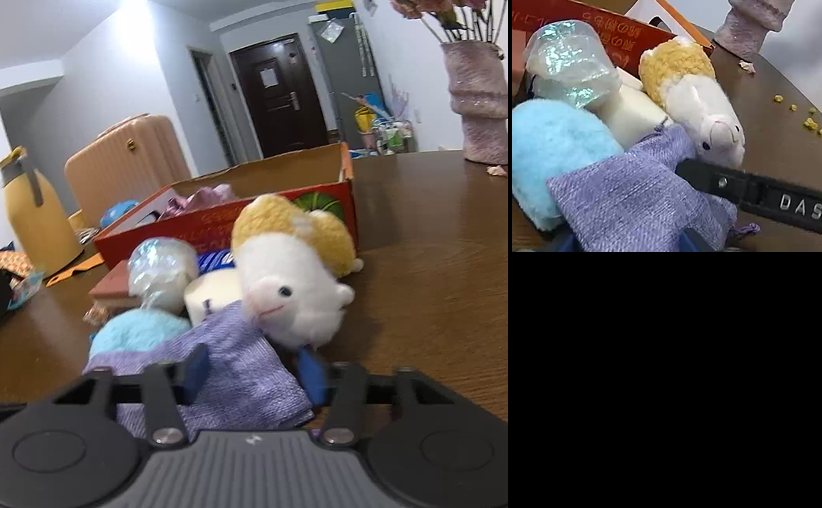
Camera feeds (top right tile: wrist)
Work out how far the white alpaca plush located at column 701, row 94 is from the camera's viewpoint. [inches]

10

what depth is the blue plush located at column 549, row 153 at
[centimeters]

17

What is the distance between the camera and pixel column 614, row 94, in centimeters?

24

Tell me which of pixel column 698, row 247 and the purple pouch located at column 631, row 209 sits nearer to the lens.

pixel column 698, row 247

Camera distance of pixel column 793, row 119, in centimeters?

58

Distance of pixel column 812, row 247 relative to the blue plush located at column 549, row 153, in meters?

0.25

